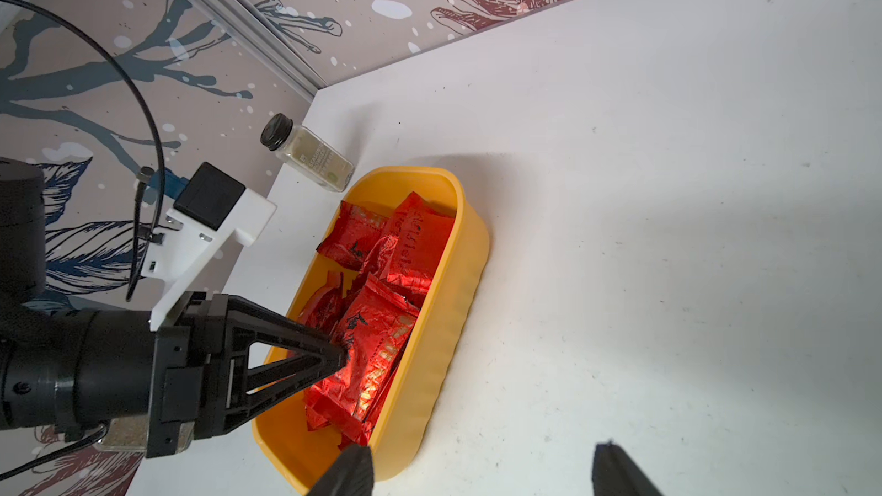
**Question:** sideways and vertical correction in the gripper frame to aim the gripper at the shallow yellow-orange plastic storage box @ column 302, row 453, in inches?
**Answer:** You'd move 5.6 in left and 7.1 in down.

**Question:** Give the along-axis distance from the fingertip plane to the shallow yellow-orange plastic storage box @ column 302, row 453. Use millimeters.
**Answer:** 135 mm along the approach axis.

